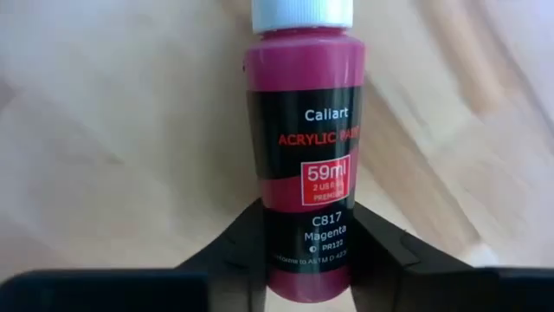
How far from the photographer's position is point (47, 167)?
0.10 meters

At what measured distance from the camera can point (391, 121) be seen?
0.11 meters

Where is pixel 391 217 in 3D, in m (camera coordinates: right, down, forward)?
(0.048, 0.025, 0.119)

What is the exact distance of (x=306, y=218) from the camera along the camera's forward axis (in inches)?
3.01

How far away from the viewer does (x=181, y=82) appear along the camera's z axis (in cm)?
9.7

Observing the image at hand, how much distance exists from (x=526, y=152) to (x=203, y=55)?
13.6cm

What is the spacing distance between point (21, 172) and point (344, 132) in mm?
113

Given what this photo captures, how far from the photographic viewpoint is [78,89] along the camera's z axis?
94mm

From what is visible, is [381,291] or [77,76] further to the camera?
[77,76]

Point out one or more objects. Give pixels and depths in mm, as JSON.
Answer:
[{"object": "magenta paint bottle", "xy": [305, 147], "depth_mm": 71}]

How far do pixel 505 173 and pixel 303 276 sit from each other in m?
0.10

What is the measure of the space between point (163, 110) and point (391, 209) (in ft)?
0.32

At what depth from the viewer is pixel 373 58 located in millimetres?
101

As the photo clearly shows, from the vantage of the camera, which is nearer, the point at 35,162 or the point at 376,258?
the point at 376,258

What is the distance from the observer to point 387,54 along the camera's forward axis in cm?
10.1

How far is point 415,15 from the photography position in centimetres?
9.8

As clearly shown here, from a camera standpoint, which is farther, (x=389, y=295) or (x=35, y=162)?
(x=35, y=162)

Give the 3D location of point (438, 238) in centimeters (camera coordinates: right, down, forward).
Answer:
(7.1, 3.6, 12.5)
